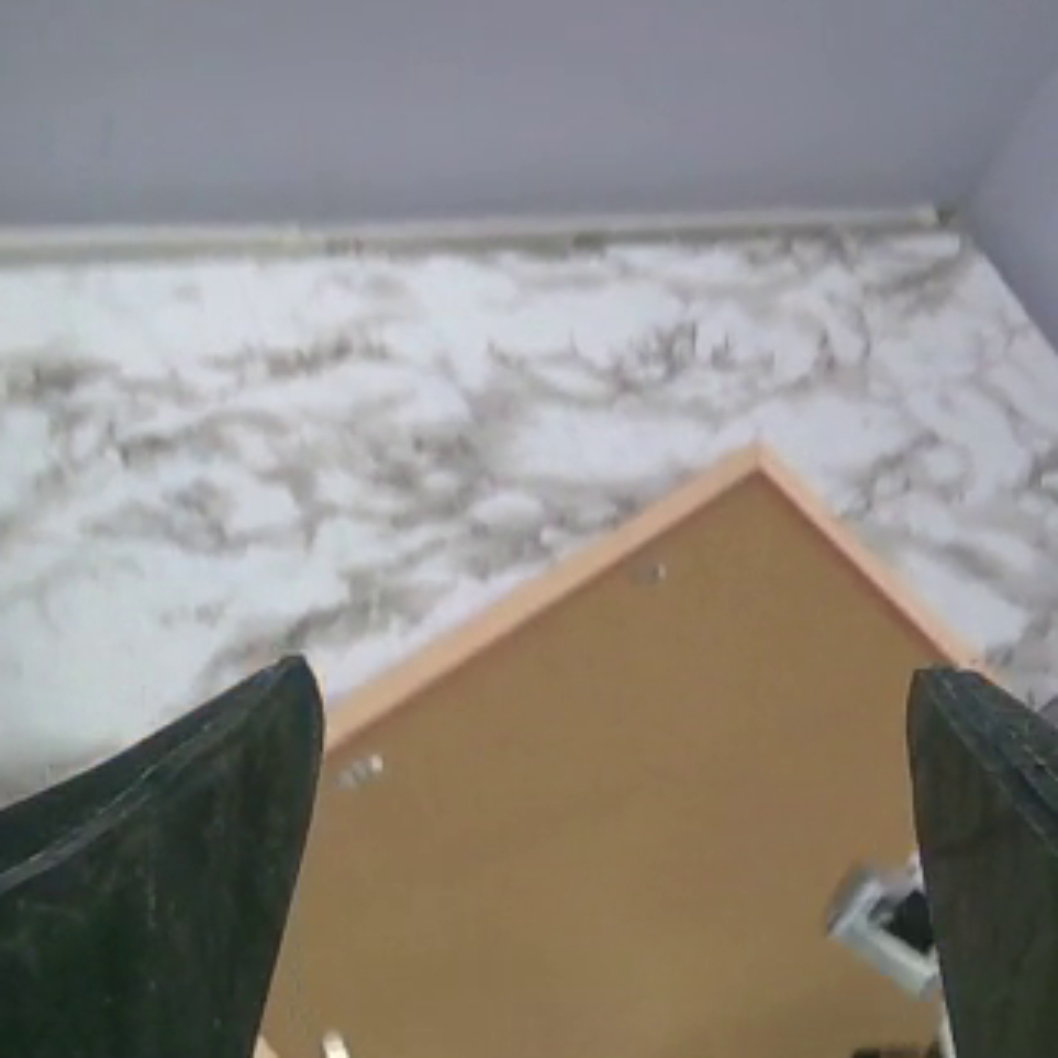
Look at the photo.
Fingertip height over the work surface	40 cm.
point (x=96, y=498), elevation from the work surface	0 cm.
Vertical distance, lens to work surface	53 cm.
